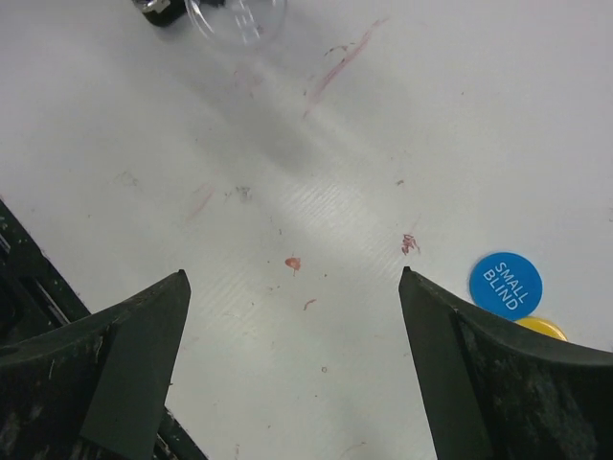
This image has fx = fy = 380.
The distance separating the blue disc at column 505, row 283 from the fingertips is 198 millimetres.
